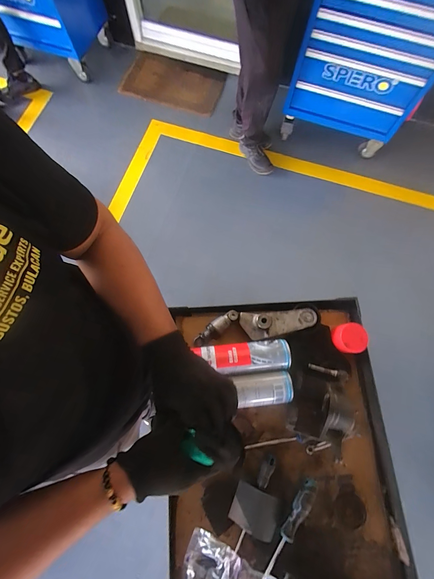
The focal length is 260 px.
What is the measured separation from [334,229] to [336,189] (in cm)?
26.4

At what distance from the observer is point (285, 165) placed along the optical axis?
1.755m

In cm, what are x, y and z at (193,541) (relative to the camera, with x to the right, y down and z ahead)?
(-4.2, 46.0, 47.6)

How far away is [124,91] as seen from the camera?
1976 millimetres

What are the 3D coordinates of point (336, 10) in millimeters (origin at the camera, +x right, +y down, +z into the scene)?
(552, -1292, 1210)

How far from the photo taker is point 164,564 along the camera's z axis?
1.142m

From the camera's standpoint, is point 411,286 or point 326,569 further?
point 411,286

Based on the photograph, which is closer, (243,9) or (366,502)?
(366,502)

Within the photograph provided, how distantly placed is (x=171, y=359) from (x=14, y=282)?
0.208m

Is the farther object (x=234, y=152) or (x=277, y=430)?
(x=234, y=152)

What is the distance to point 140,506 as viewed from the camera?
1228mm

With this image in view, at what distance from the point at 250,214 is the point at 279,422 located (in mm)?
1619

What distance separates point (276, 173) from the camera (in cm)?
174.3

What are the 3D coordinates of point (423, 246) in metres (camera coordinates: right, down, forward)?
(1.378, -0.288, 1.738)

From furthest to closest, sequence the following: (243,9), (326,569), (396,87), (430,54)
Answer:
1. (396,87)
2. (430,54)
3. (243,9)
4. (326,569)

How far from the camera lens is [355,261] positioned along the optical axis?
5.977ft

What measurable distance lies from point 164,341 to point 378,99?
1833mm

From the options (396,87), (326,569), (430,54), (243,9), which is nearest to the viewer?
(326,569)

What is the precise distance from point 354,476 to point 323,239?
1564mm

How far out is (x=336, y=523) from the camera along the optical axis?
20.88 inches

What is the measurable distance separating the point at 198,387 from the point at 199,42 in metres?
2.544

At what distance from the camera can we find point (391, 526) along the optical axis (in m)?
0.525

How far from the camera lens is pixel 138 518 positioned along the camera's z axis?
1.212 metres
